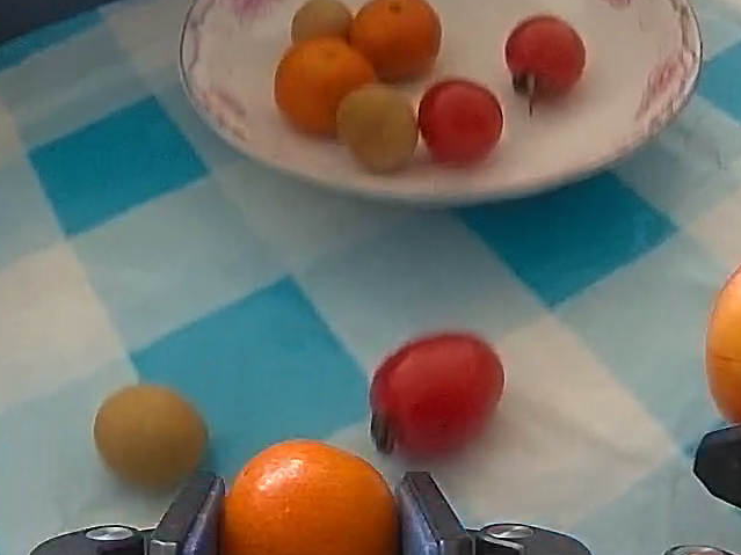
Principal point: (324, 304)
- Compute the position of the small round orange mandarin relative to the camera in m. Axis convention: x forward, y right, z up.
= 0.127, -0.001, -0.036
